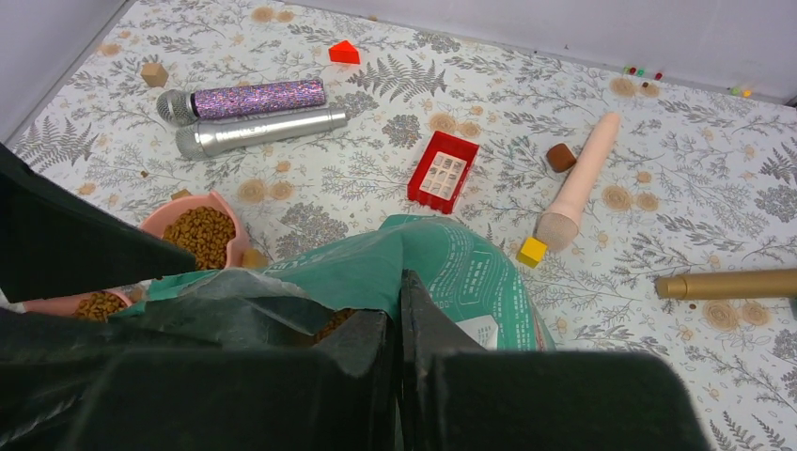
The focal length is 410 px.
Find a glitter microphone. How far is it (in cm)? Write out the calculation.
Pixel: (223, 102)
Opposite edges: (157, 109), (326, 96)
Span in the image = sqrt((326 - 157)**2 + (109 - 96)**2) = 169 px
Physical span ~ 23.8 cm
Distance from the camera = focal length * physical span / span in the image = 410 * 23.8 / 169 = 57.7 cm
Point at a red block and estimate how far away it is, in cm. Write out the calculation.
Pixel: (449, 154)
Opposite edges: (420, 162), (463, 181)
Span in the image = sqrt((463 - 420)**2 + (181 - 162)**2) = 47 px
Physical span ~ 6.4 cm
Distance from the camera = focal length * physical span / span in the image = 410 * 6.4 / 47 = 55.8 cm
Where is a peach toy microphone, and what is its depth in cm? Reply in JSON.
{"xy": [560, 221], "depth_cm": 48.6}
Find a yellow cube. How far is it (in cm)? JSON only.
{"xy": [532, 251], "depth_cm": 49.1}
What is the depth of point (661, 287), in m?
0.485
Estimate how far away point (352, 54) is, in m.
0.639
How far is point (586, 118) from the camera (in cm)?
60.4
